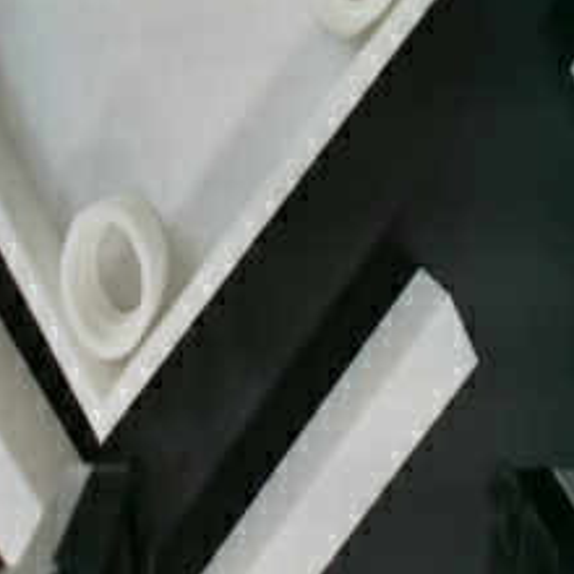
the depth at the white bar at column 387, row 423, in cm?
16.3

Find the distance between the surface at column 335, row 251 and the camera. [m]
0.182

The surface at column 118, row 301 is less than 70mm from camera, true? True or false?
False

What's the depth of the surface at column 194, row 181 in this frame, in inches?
6.8

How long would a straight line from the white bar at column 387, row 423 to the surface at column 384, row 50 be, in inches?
3.1

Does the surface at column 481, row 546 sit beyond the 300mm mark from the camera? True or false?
False

